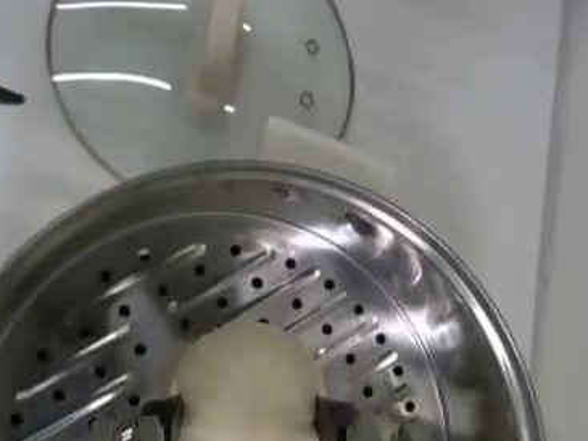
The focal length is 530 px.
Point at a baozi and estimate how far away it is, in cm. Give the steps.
Location: (250, 382)
Edges: (176, 388), (321, 388)
Apparent span = 321 − 176 = 145 px
Actual span ≈ 6.5 cm
Distance from the camera = focal length × actual span / apparent span = 530 × 6.5 / 145 = 23.8 cm
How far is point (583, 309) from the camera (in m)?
0.484
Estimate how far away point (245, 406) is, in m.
0.226
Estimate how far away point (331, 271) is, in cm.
31.1
